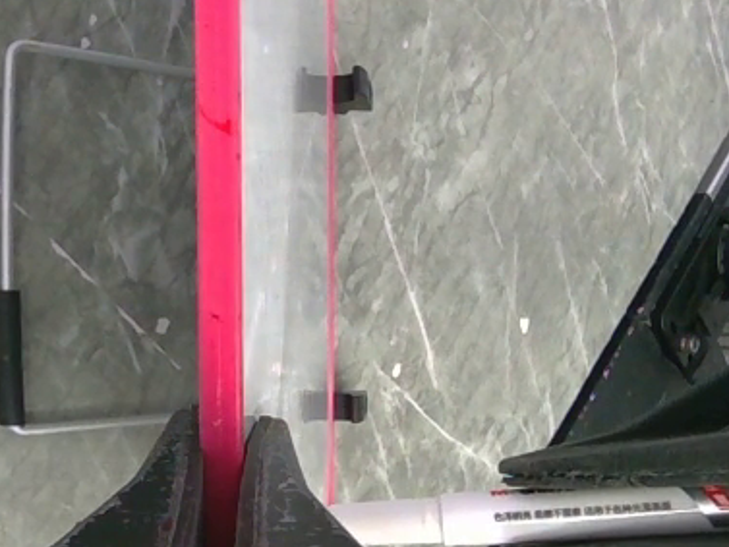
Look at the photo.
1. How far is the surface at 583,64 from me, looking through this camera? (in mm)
The camera is 554 millimeters from the surface at 583,64.
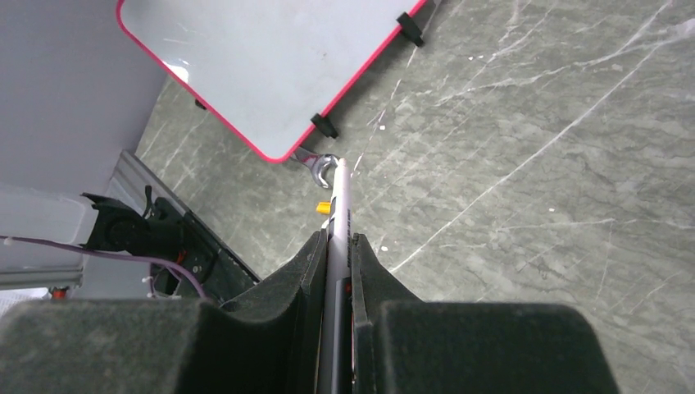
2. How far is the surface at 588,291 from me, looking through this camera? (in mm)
The camera is 297 millimeters from the surface at 588,291.
